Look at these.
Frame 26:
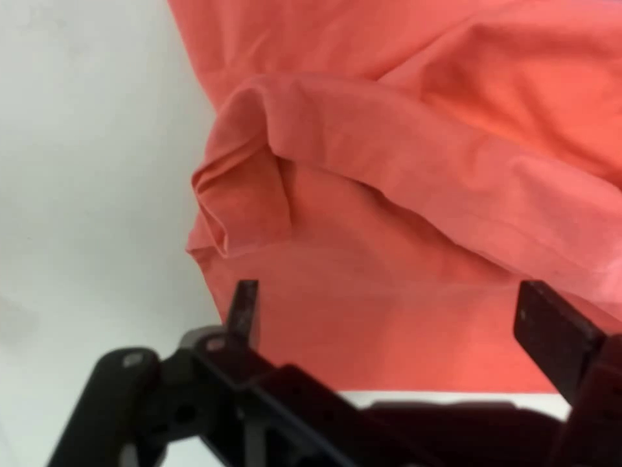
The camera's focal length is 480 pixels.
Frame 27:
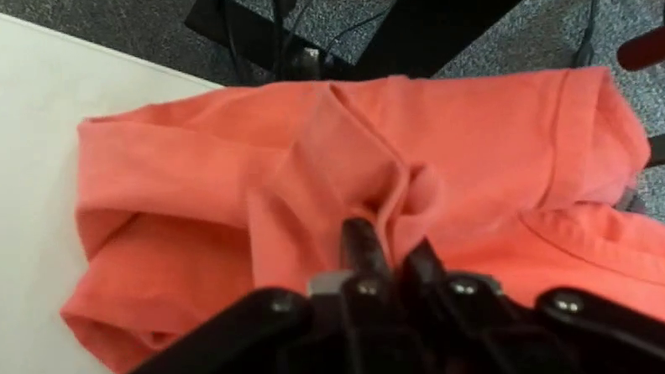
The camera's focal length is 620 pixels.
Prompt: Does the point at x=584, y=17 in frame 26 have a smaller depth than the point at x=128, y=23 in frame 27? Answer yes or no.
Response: yes

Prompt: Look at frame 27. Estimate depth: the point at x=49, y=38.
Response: approx. 27.3 cm

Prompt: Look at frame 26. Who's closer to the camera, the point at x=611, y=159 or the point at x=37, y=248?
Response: the point at x=611, y=159

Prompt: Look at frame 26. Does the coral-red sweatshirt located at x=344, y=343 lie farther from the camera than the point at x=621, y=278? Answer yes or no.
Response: yes

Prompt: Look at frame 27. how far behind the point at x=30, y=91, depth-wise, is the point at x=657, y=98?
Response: approx. 89.2 cm

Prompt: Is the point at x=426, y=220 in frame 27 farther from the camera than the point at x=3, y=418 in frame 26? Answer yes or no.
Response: no

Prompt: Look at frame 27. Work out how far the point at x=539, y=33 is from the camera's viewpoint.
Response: approx. 115.2 cm

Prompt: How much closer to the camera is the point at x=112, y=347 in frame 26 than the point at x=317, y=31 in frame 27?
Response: 74.2 cm

